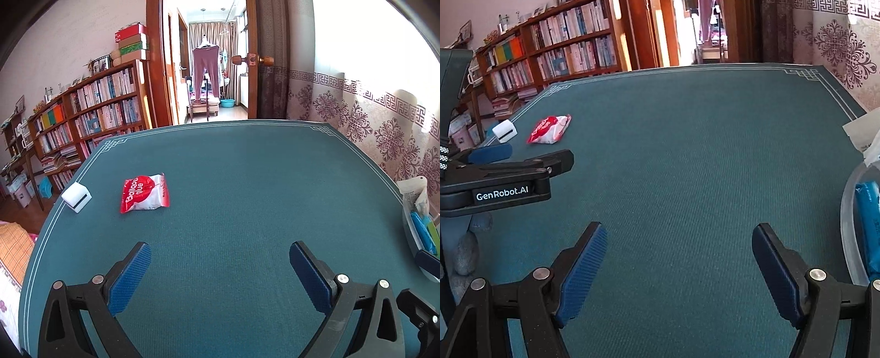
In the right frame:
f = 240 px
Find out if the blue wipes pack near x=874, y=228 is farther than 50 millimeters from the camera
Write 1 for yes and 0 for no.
1
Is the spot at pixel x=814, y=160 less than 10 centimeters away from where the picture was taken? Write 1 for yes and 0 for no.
0
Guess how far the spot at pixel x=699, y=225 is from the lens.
20.4 centimeters
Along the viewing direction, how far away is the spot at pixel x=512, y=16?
144.3 centimeters
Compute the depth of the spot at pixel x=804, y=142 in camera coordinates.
25.5 centimeters
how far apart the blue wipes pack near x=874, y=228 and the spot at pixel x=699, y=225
14.3 centimeters
